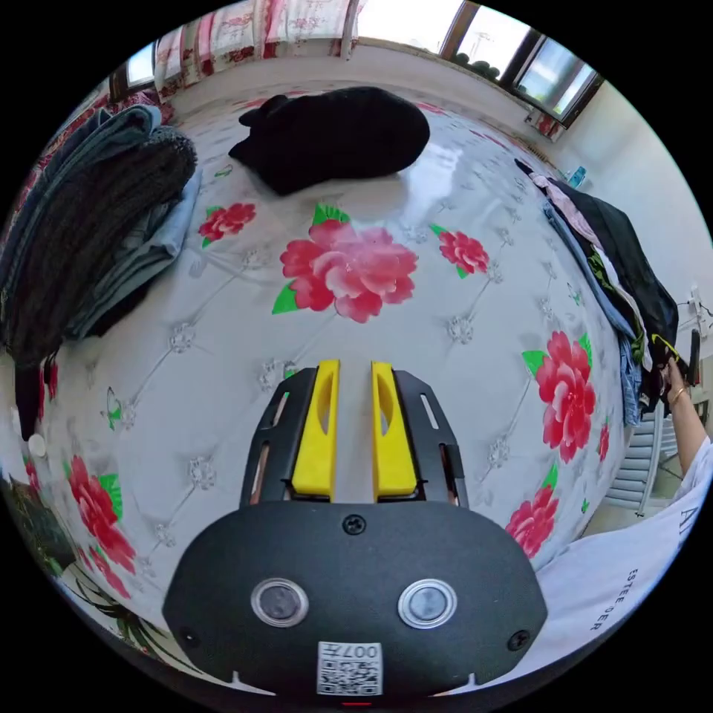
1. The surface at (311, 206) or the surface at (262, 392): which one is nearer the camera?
The surface at (262, 392) sits closer.
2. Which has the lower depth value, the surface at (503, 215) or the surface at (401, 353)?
The surface at (401, 353) is nearer.
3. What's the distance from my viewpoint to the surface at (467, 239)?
Approximately 26.9 centimeters.
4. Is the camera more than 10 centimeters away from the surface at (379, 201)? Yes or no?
yes
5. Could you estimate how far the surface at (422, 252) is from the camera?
Somewhere near 24.7 centimeters.
